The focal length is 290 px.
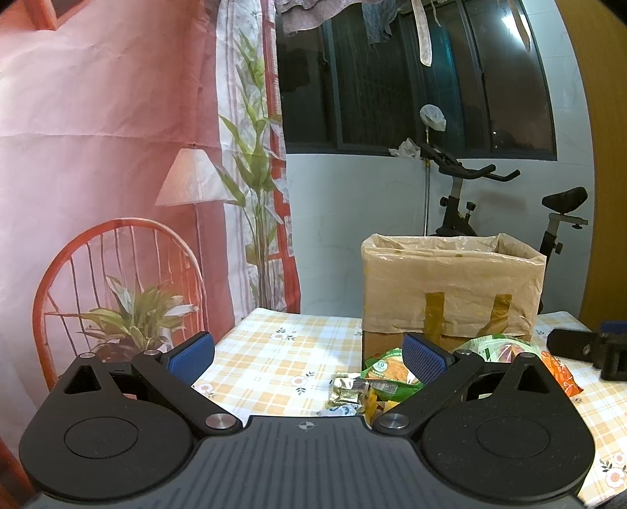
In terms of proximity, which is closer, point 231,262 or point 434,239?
point 434,239

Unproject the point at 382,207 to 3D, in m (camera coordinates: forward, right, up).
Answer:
(1.647, 0.397, 0.271)

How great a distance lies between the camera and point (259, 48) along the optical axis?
2.578 feet

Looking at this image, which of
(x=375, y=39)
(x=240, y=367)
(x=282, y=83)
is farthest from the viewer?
(x=282, y=83)

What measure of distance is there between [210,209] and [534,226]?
1515 millimetres

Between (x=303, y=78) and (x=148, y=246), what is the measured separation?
1411mm

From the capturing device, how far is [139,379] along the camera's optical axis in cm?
7.7

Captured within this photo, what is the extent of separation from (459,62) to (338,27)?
2.827ft

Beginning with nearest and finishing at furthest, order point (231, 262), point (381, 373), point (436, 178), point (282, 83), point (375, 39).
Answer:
point (381, 373)
point (231, 262)
point (375, 39)
point (282, 83)
point (436, 178)

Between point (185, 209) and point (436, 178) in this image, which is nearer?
point (185, 209)

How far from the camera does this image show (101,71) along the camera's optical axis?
1.018 feet

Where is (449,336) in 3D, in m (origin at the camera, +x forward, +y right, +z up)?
(0.405, 0.209, -0.123)

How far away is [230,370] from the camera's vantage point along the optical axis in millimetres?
499

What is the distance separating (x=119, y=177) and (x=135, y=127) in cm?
9.8

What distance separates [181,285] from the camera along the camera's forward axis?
1.799 feet

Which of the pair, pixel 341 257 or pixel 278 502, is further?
pixel 341 257

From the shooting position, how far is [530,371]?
2.86 inches

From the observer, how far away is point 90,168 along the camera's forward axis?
1.091 feet

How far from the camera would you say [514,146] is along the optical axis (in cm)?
132.9

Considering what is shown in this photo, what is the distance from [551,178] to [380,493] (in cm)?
164.8

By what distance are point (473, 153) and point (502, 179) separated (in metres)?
0.355

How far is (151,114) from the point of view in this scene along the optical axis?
43.7cm

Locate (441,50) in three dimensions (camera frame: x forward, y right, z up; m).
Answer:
(1.633, 0.944, 1.505)
